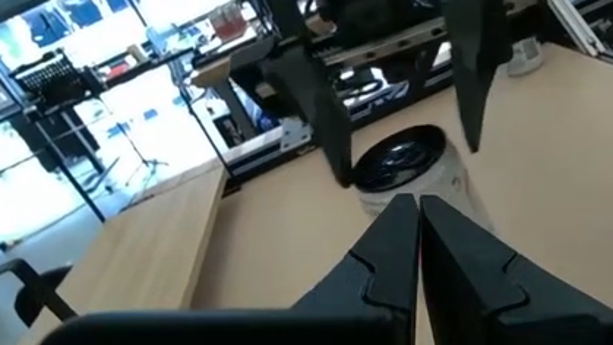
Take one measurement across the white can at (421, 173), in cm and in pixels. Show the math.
True size ≈ 5.9 cm
Endpoints: (356, 165), (469, 179)
Size in the image = sqrt((469 - 356)^2 + (179 - 165)^2) = 114 px
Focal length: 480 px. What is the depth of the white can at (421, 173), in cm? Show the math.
Depth = focal length * true size / size in the image = 480 * 5.9 / 114 = 24.8 cm
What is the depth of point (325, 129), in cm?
26.9
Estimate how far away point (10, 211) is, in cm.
348.9
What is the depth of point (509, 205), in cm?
42.7
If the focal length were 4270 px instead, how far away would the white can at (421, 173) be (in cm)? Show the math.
Depth = focal length * true size / size in the image = 4270 * 5.9 / 114 = 221.0 cm
